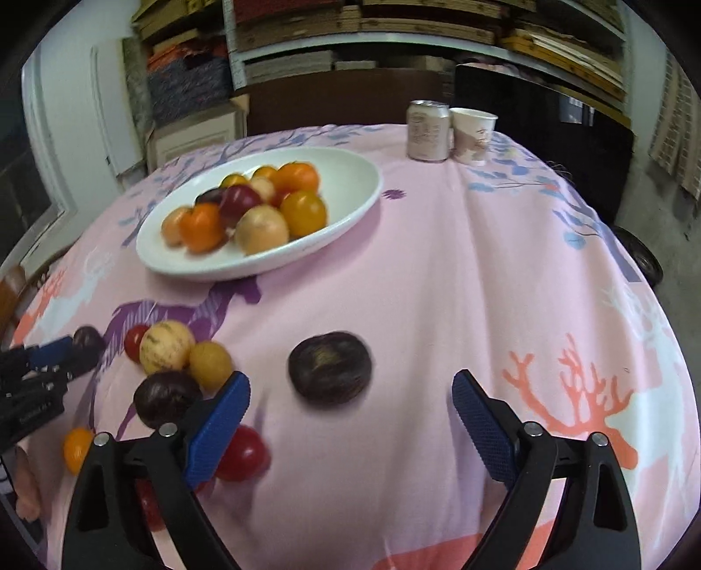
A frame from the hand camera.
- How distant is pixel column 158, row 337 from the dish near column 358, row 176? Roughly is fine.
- approximately 0.24 metres
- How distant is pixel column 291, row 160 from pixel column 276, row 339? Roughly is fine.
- approximately 0.26 metres
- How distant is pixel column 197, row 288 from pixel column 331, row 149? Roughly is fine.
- approximately 0.23 metres
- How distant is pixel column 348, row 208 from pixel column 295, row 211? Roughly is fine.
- approximately 0.06 metres
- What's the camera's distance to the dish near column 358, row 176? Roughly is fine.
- approximately 0.26 metres
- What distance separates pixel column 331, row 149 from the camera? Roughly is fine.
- approximately 0.30 metres
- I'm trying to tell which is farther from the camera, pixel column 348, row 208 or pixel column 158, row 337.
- pixel column 348, row 208
